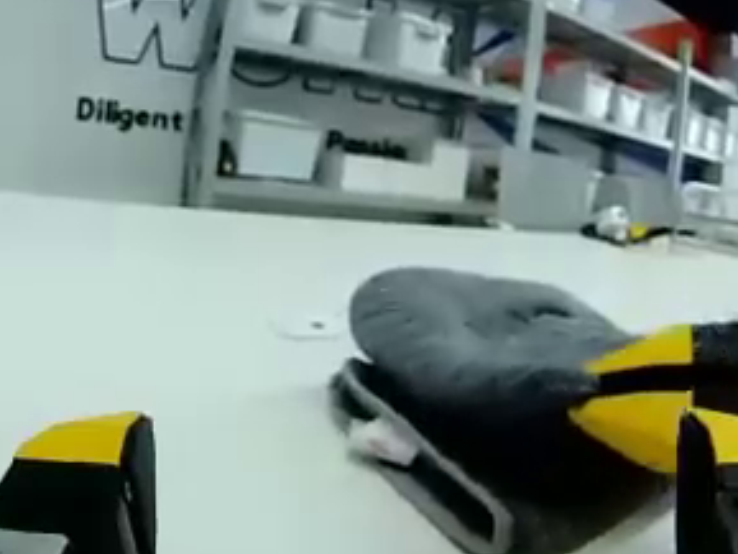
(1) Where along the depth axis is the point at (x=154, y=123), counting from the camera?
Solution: Approximately 7.7 feet.
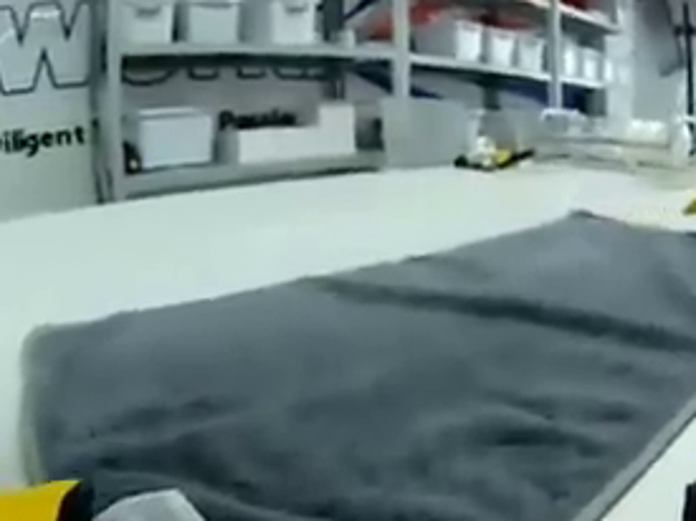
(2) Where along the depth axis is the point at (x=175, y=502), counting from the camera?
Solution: Approximately 0.6 feet.
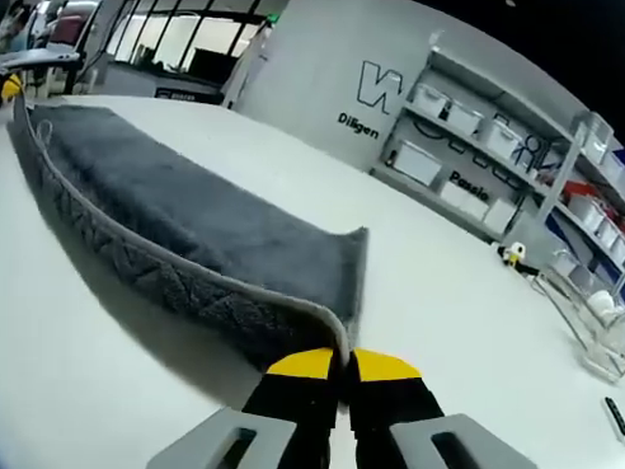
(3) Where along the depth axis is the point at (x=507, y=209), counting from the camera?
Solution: Approximately 6.2 feet.
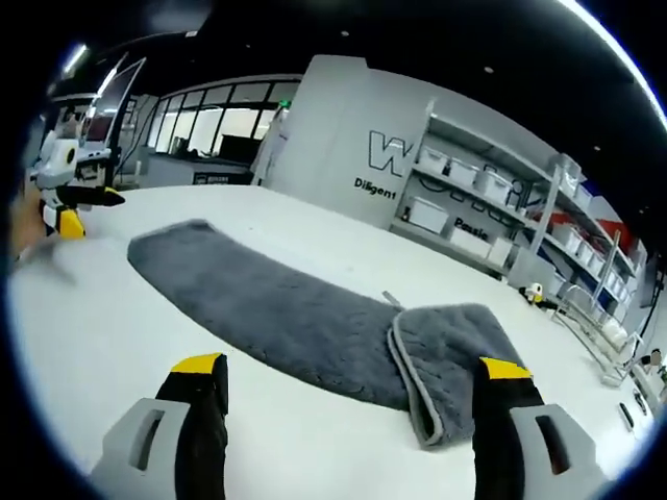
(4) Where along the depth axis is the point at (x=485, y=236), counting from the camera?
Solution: Approximately 7.5 feet.
